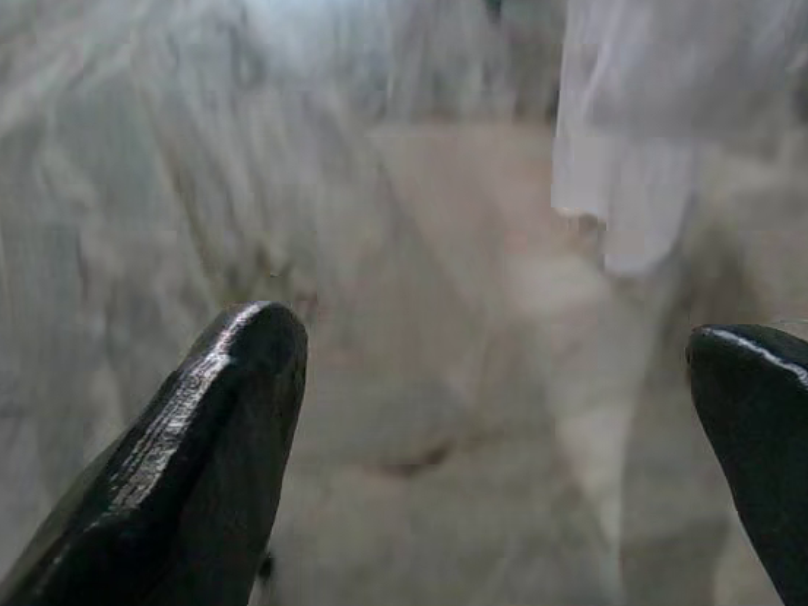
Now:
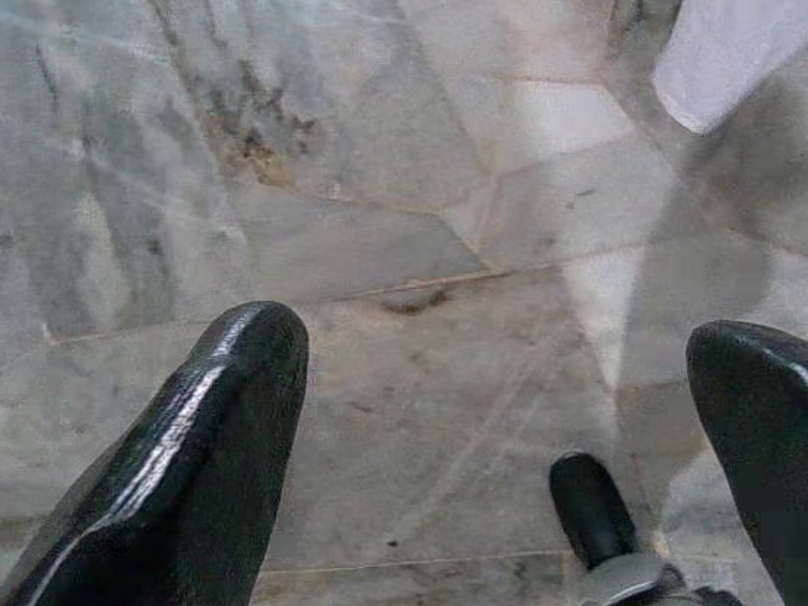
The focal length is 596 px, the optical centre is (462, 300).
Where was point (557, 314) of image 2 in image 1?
[553, 469]
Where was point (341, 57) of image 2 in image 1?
[344, 238]
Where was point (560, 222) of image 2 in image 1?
[550, 376]
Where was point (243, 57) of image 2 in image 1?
[258, 240]
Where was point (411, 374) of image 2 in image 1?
[411, 538]
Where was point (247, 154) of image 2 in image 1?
hidden
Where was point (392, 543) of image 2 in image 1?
out of view
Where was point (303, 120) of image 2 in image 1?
[308, 293]
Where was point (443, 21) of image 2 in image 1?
[435, 204]
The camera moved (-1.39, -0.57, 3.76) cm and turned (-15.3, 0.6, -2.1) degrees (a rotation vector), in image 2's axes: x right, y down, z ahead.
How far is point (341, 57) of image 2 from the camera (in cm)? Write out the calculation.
In image 1: (344, 238)
Lens distortion: small
With the camera's turn undone = (344, 238) rotated by (15.3, -0.6, 2.1) degrees = (335, 63)
Shift in x = 335 - 341 = -6 px, too small to triangulate
Depth ≈ 77.3 cm
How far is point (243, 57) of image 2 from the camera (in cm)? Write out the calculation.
In image 1: (258, 240)
Lens distortion: small
With the camera's turn undone = (258, 240) rotated by (15.3, -0.6, 2.1) degrees = (242, 62)
Shift in y = 62 - 57 = 5 px, too small to triangulate
Depth ≈ 79.9 cm
